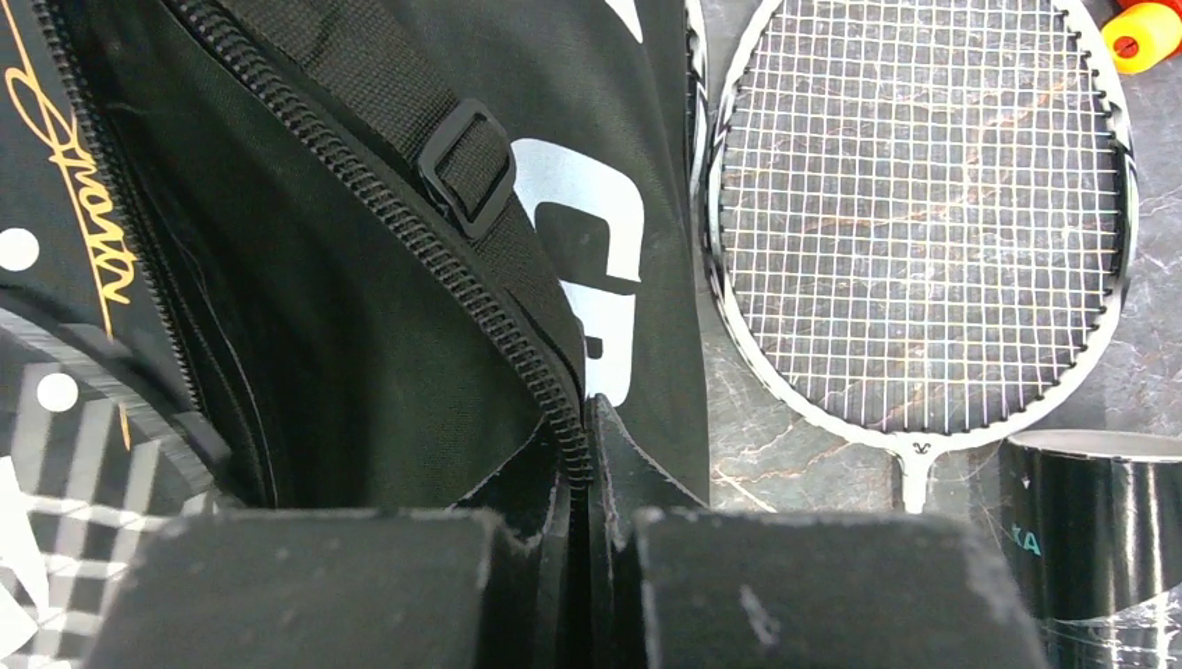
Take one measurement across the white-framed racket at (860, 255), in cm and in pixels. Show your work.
True size ≈ 19.7 cm
Opposite edges: (711, 255), (1133, 255)
Apparent size = 1133 - 711 = 422 px
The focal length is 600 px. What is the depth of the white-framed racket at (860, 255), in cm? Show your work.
Distance = focal length * true size / apparent size = 600 * 19.7 / 422 = 28.0 cm
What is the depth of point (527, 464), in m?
0.098
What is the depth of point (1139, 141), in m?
0.289
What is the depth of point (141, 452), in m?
0.249
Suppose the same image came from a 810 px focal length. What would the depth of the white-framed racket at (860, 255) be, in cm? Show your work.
Distance = focal length * true size / apparent size = 810 * 19.7 / 422 = 37.8 cm
